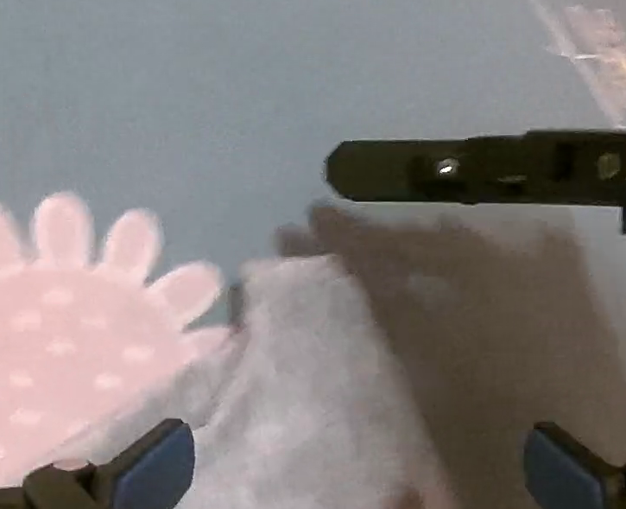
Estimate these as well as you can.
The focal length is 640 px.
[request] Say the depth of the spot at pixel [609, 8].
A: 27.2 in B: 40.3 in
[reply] A: 27.2 in
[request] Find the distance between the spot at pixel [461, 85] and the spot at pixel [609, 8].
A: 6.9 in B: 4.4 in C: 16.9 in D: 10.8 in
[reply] C: 16.9 in
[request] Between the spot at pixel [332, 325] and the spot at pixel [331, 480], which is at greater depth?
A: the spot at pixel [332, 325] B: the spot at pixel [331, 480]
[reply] A: the spot at pixel [332, 325]
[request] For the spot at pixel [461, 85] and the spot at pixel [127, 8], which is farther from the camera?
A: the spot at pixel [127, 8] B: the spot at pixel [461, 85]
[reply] B: the spot at pixel [461, 85]
